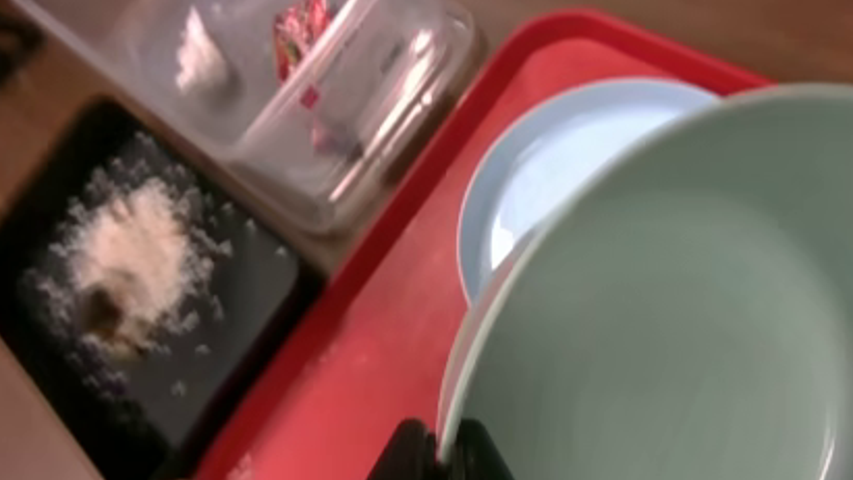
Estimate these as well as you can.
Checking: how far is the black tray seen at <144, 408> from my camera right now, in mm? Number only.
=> 453
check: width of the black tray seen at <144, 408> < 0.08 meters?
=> No
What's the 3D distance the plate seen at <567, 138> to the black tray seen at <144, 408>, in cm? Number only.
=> 33.2
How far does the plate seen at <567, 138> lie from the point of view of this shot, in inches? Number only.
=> 16.1
